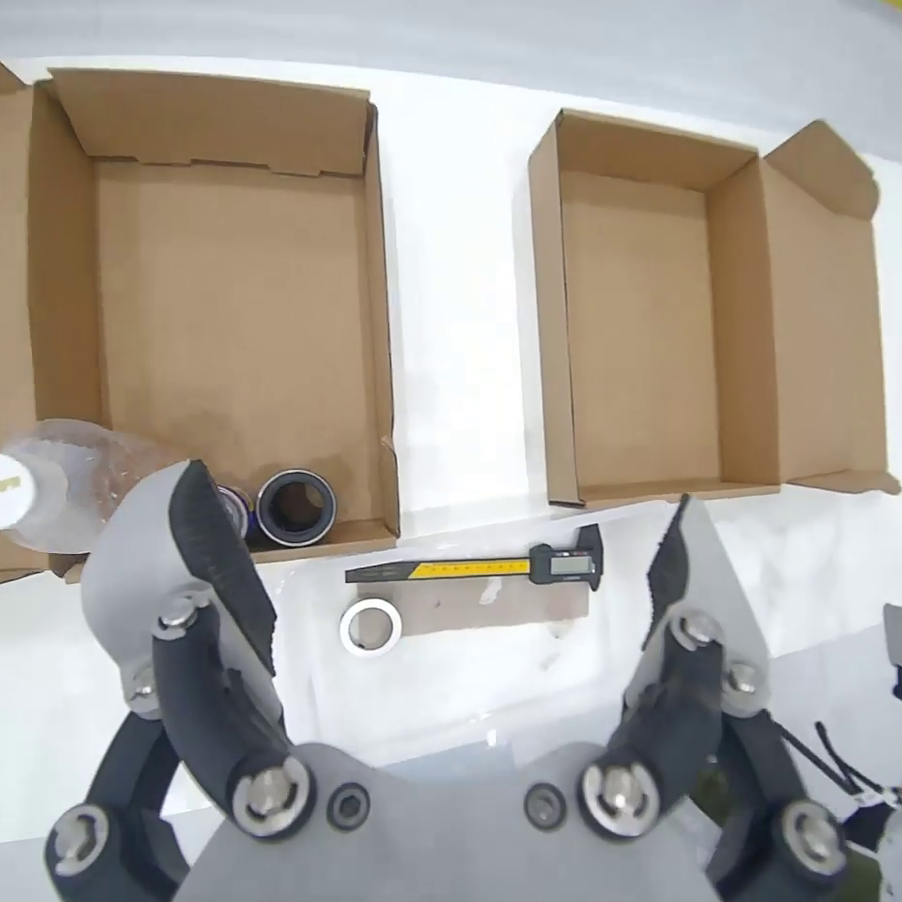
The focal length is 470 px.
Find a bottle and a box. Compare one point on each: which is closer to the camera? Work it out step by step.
Bottle: at (55, 481), depth ≈ 18.3 cm
Box: at (159, 254), depth ≈ 33.8 cm
Depths: 18.3 < 33.8
Closer: bottle
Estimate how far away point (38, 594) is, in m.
0.32
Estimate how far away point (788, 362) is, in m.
0.43
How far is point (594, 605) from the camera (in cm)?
44.7
